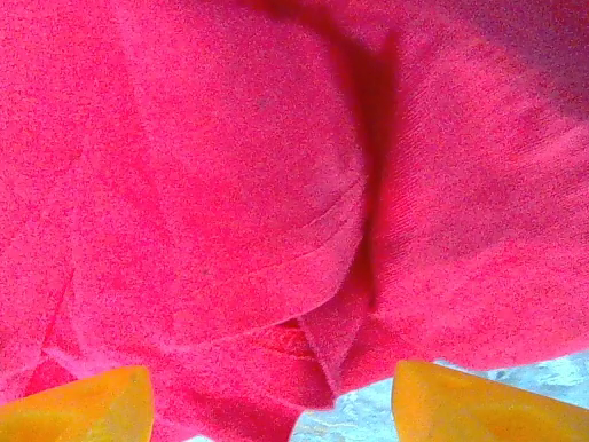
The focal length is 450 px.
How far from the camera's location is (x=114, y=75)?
14.6 cm

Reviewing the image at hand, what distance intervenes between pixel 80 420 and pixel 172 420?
107 millimetres

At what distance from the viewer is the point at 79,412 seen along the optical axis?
6.9 centimetres

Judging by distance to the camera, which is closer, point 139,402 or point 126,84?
point 139,402

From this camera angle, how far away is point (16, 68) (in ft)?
0.504

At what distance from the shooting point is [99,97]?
0.490 ft

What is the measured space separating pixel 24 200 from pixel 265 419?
125mm

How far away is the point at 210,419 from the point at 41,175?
11.1 centimetres

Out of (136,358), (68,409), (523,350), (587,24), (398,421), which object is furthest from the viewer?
(136,358)

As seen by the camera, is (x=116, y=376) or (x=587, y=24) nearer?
(x=116, y=376)

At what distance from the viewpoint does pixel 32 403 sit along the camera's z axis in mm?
71

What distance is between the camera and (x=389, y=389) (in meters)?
0.175

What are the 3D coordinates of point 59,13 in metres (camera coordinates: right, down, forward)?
(-0.079, -0.070, 0.144)

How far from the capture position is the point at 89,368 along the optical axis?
0.166m

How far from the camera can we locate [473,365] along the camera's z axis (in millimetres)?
144

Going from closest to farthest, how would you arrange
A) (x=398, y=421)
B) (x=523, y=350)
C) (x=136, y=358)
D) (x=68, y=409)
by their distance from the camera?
1. (x=68, y=409)
2. (x=398, y=421)
3. (x=523, y=350)
4. (x=136, y=358)

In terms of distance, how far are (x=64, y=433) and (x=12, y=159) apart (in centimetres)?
13.9

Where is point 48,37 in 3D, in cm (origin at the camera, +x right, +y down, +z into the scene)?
(-8.5, -6.4, 14.8)

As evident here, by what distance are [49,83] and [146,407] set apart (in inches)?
4.79

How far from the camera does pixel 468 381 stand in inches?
3.20

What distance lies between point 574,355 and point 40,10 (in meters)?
0.216

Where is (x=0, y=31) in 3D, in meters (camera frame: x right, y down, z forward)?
(-0.104, -0.067, 0.150)
